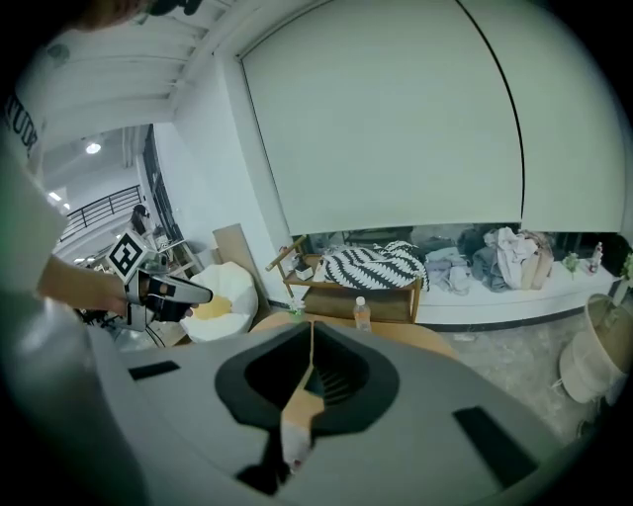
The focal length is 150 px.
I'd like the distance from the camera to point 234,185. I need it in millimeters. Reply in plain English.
In this image, the depth of point 234,185 is roughly 1101 millimeters.
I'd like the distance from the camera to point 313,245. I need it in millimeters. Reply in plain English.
In this image, the depth of point 313,245 is roughly 1708 millimeters.
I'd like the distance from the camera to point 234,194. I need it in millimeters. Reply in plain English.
In this image, the depth of point 234,194 is roughly 1146 millimeters.
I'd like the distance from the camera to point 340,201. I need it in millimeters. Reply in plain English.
In this image, the depth of point 340,201 is roughly 986 millimeters.
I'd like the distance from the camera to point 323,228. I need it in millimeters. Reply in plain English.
In this image, the depth of point 323,228 is roughly 1147 millimeters.
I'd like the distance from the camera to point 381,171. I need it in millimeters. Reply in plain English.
In this image, the depth of point 381,171 is roughly 783 millimeters.
